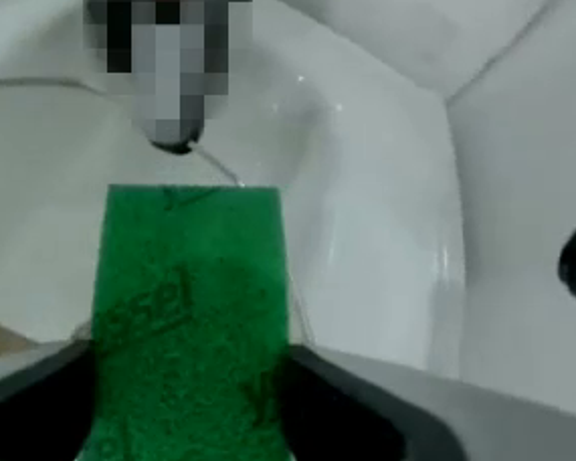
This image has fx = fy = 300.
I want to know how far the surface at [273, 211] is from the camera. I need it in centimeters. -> 12.4 cm.
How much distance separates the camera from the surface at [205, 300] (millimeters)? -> 108 mm.
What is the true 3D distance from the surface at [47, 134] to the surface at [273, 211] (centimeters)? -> 15.1 cm.
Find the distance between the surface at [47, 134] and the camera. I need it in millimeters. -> 143 mm.
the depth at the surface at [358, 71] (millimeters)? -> 295 mm.
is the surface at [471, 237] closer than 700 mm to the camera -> Yes.
